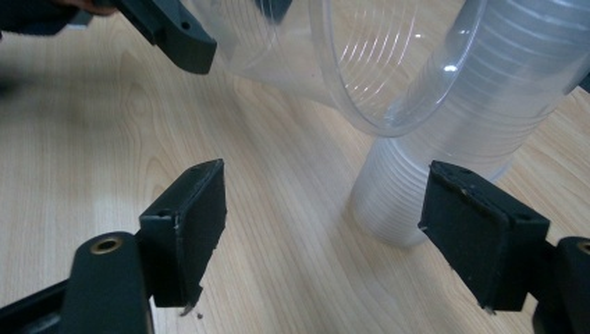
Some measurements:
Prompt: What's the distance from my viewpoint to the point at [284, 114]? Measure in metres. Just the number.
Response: 0.292

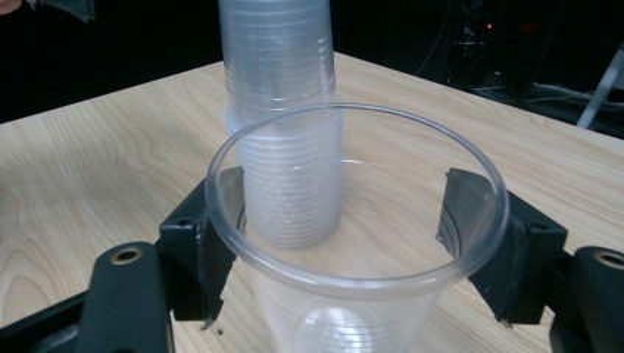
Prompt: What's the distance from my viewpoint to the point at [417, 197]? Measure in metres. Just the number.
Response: 0.093

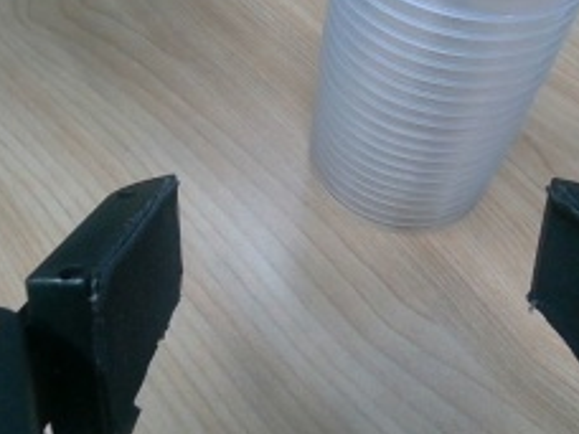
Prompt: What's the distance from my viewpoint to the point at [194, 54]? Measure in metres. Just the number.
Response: 0.249

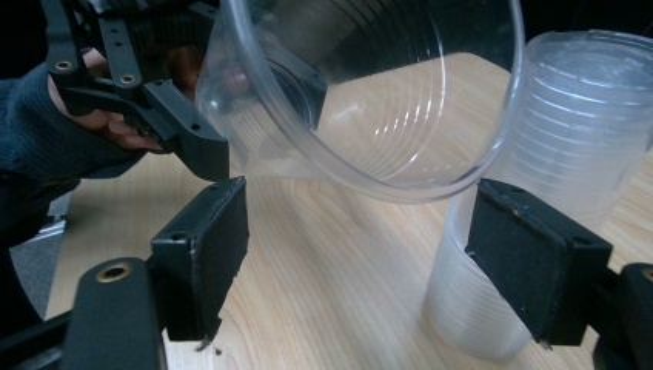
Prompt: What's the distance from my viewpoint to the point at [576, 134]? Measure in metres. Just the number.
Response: 0.113

